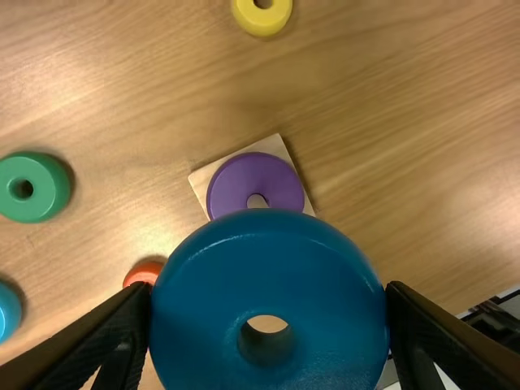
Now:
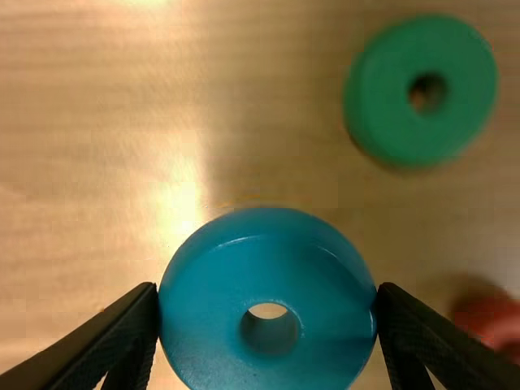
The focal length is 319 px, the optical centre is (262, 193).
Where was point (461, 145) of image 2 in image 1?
[53, 204]
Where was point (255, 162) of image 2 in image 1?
out of view
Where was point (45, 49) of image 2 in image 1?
out of view
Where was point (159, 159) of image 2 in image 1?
out of view
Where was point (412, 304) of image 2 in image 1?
on the gripper
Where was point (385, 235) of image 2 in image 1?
[70, 256]
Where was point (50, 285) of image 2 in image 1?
out of view
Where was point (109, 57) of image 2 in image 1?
out of view
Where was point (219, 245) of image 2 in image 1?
moved
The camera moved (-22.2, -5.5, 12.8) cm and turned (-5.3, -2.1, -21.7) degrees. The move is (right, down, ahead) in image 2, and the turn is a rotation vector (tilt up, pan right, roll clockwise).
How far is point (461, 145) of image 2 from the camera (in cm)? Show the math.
Match in image 1: (53, 204)
Lens distortion: small
Without the rotation = (53, 204) rotated by (5.3, 2.1, 21.7) degrees = (83, 100)
Disparity in x = 83 − 461 = -378 px
Pixels from centre = 83 − 262 = -179 px
Depth = (focal length × move right − pixels from centre × move ahead) / disparity = (319 × (-22.2) − (-179) × 12.8) / (-378) = (-7081.8 − (-2291.2)) / (-378) = -4790.6 / (-378) = 12.7 cm
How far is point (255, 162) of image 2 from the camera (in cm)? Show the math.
Match in image 1: out of view, so can't triangulate
Estimated depth ≈ 14.5 cm
